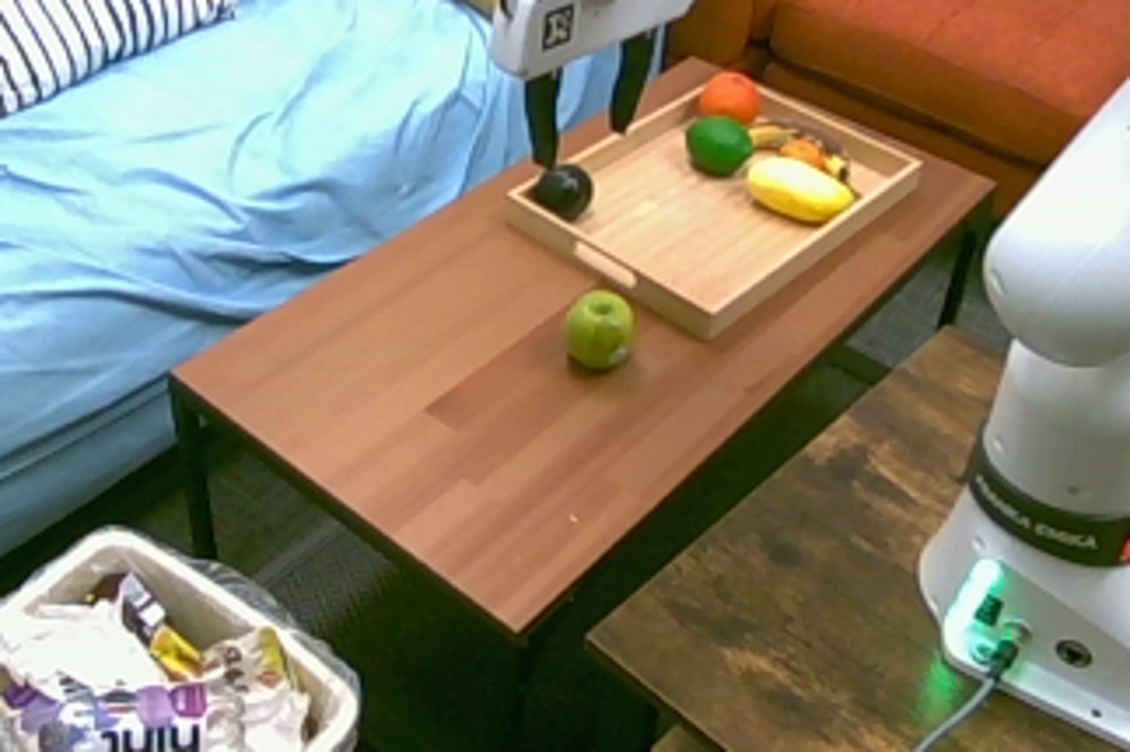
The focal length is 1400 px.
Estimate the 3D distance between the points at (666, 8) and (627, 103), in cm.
8.6
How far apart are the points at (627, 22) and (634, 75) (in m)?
0.06
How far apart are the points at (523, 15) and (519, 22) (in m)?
0.006
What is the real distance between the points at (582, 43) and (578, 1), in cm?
3.5
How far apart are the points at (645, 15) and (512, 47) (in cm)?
13.7
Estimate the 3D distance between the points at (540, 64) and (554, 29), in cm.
2.8
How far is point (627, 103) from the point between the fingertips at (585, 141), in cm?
4.7
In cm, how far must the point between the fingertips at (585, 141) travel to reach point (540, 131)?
5.9
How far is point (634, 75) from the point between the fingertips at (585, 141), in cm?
6.7
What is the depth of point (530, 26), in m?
1.00
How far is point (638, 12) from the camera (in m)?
1.08
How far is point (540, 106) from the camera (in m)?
1.08
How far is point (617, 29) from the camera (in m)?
1.07
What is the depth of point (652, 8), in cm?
109.4
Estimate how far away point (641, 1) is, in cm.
108.1
